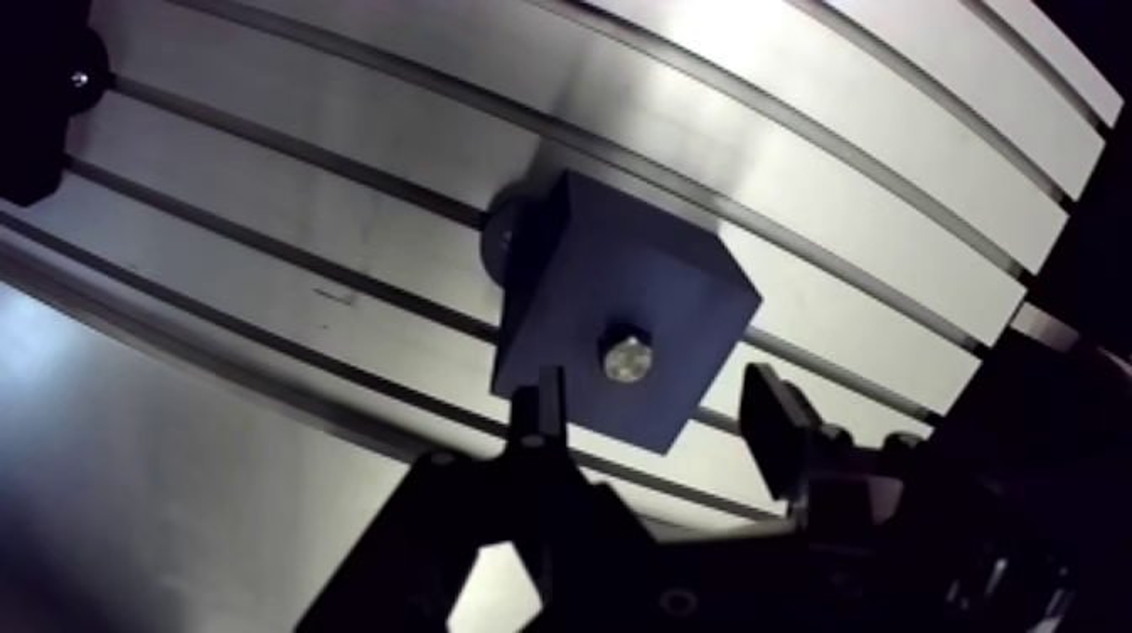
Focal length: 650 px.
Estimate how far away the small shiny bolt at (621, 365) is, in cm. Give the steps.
Actual size ≈ 1.6 cm
Edges: (610, 377), (644, 344)
Apparent size = √((644 − 610)² + (377 − 344)²) = 47 px
Depth = focal length × actual size ÷ apparent size = 650 × 1.6 ÷ 47 = 22.1 cm
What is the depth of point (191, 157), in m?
0.27
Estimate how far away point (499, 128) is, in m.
0.26
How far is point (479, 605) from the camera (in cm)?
38.2
